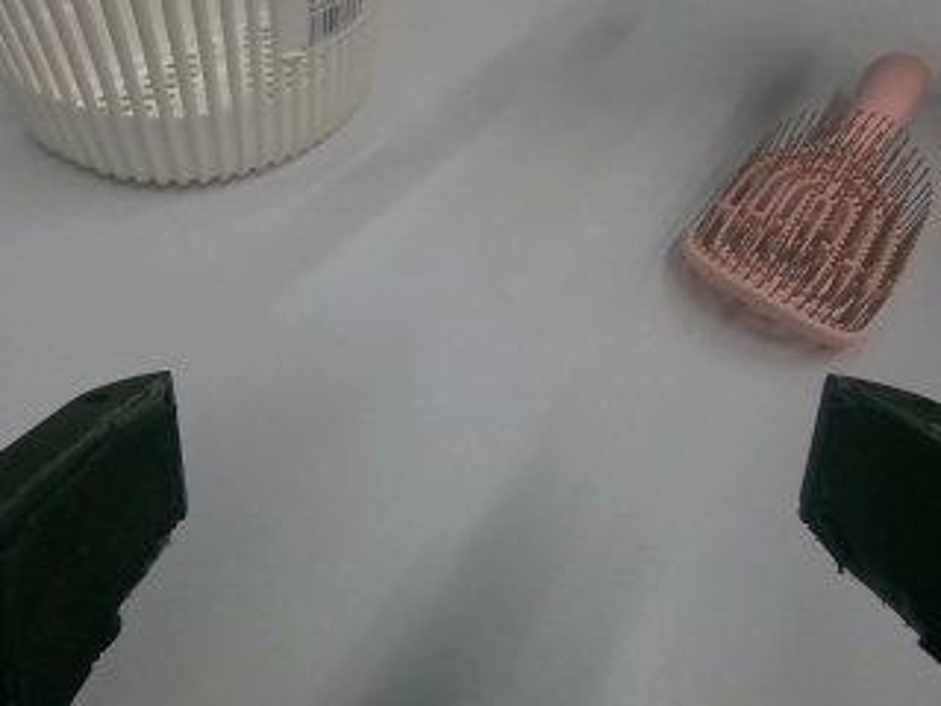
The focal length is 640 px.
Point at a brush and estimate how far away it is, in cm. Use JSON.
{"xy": [818, 222], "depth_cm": 25.1}
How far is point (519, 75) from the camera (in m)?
0.324
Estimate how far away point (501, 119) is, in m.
0.298
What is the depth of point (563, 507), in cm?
18.1
